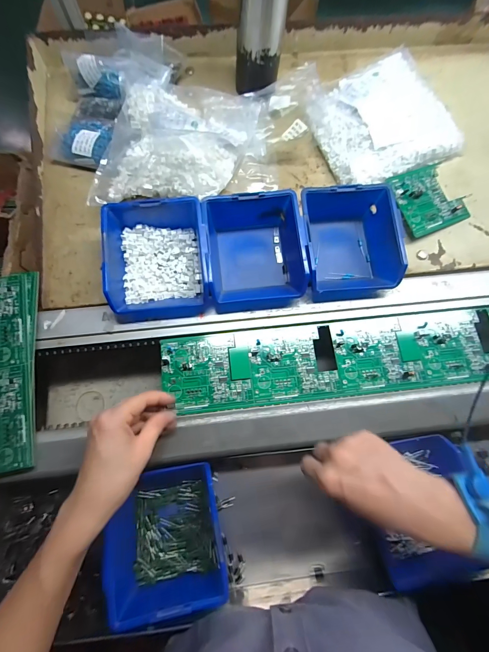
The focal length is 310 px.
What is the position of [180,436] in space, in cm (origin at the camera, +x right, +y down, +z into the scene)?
(-7.1, 12.2, 33.8)

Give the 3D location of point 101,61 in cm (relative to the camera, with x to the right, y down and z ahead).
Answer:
(-20.1, -37.1, 42.9)

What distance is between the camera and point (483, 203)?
46.2cm

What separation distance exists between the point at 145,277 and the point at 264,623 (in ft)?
1.201

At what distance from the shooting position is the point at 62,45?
443 millimetres

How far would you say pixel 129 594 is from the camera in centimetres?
32.2

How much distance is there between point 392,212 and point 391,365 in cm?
19.3

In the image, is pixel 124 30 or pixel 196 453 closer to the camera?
pixel 196 453

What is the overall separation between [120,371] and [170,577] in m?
0.272

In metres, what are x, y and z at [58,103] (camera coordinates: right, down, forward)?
(-0.279, -0.333, 0.457)

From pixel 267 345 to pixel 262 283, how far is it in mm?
89

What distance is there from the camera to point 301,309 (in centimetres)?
39.5

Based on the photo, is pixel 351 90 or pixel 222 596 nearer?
pixel 222 596

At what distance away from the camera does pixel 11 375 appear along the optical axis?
0.342 m

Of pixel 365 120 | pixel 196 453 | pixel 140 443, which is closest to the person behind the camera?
pixel 140 443

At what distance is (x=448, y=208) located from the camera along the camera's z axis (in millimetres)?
445

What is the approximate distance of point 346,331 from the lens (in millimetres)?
398

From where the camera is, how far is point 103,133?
1.386ft

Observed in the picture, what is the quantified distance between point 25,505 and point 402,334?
0.512 metres

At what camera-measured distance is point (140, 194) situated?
0.426 m

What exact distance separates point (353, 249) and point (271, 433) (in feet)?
0.910

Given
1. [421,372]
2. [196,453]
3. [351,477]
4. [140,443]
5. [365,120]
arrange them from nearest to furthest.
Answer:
[351,477] → [140,443] → [196,453] → [421,372] → [365,120]

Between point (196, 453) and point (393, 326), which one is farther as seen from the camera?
point (393, 326)
